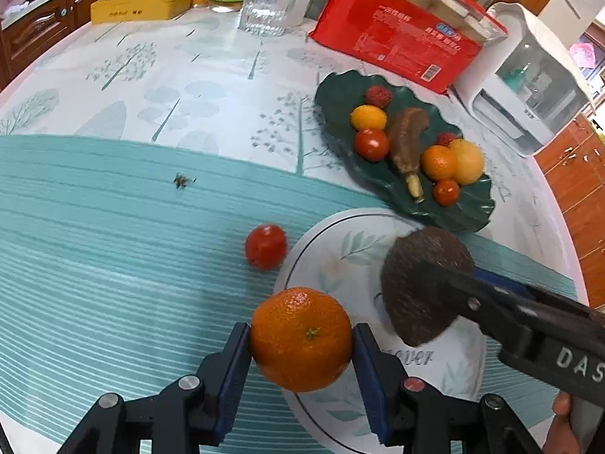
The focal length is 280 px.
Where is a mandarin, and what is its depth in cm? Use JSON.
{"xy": [301, 339], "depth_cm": 10.4}
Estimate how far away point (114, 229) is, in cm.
15.8
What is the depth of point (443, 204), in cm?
25.0
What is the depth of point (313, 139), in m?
0.25
